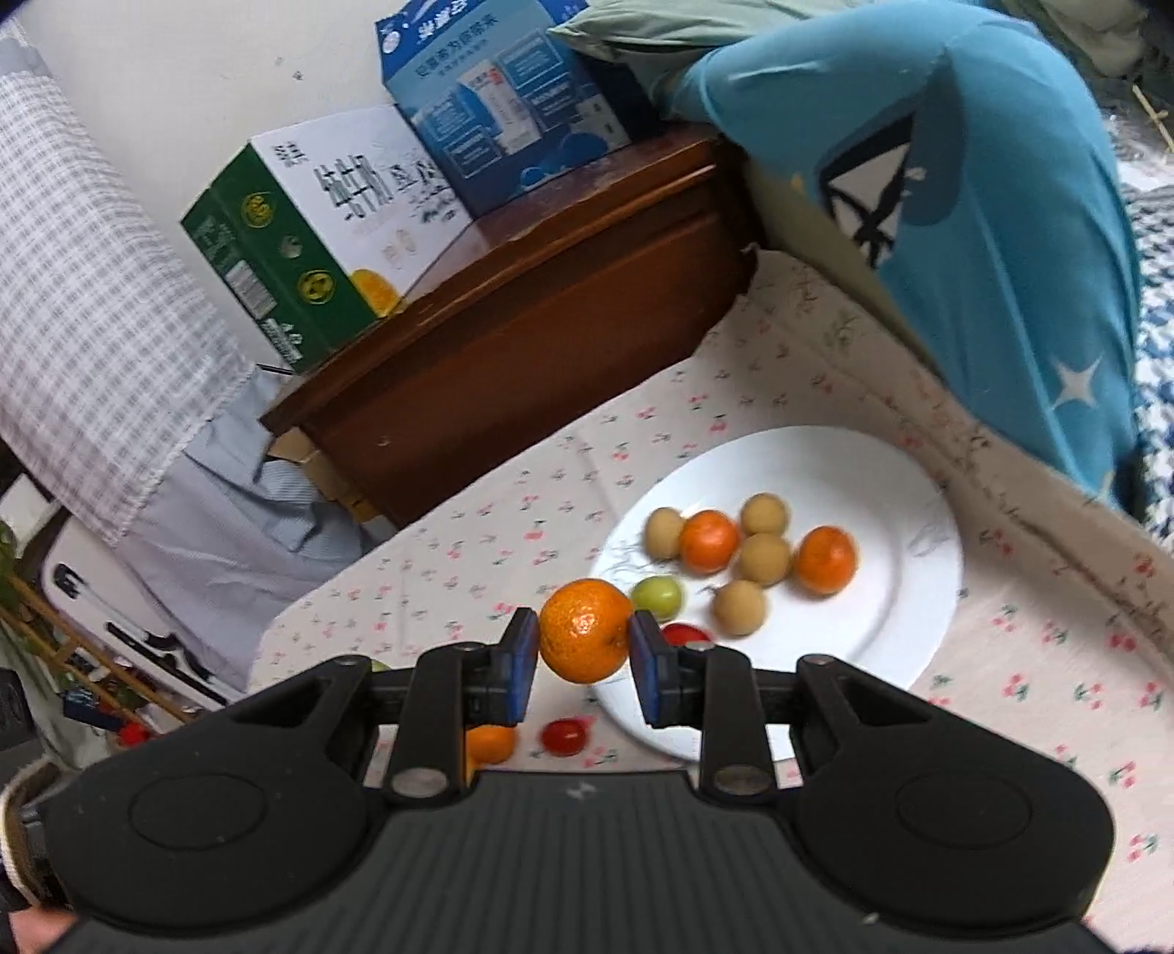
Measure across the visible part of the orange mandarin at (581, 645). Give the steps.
True size ≈ 3.0 cm
Edges: (576, 684), (591, 578)
Size in the image = √((591 - 576)² + (684 - 578)²) = 107 px
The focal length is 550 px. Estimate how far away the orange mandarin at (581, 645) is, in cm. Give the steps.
Depth = focal length × true size / size in the image = 550 × 3.0 / 107 = 15.4 cm
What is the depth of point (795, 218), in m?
0.30
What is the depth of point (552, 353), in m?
0.45
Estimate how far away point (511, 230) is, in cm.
40.6
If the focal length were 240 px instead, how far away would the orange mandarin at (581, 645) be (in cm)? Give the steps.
Depth = focal length × true size / size in the image = 240 × 3.0 / 107 = 6.7 cm
